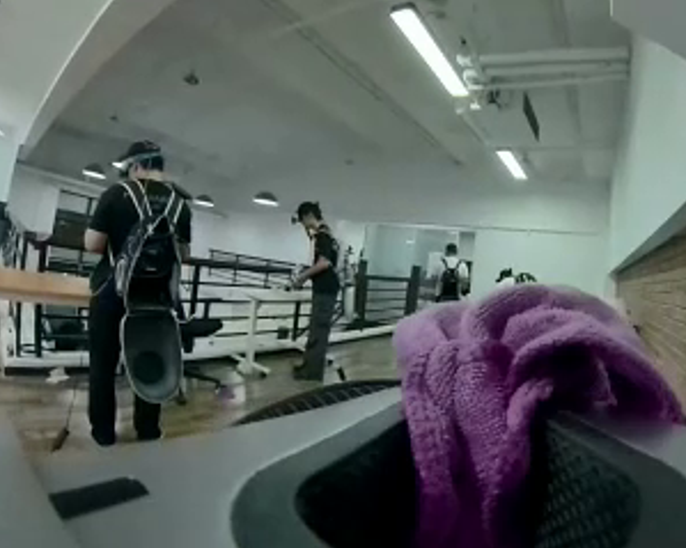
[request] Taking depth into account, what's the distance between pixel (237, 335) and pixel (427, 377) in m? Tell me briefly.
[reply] Approximately 4.00 m.
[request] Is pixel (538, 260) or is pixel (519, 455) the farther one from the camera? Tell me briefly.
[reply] Pixel (538, 260), by depth.
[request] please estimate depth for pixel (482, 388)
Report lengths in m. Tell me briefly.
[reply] 0.10 m from the camera.
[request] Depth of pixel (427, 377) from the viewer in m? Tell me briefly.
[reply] About 0.10 m.
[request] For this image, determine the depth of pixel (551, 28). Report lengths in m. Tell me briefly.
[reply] Close to 1.97 m.
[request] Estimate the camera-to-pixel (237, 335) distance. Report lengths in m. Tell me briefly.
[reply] The camera is 3.88 m from pixel (237, 335).
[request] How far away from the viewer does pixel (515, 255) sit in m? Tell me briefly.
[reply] Estimated at 4.46 m.
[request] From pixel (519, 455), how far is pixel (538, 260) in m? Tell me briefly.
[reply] Best guess: 4.97 m.
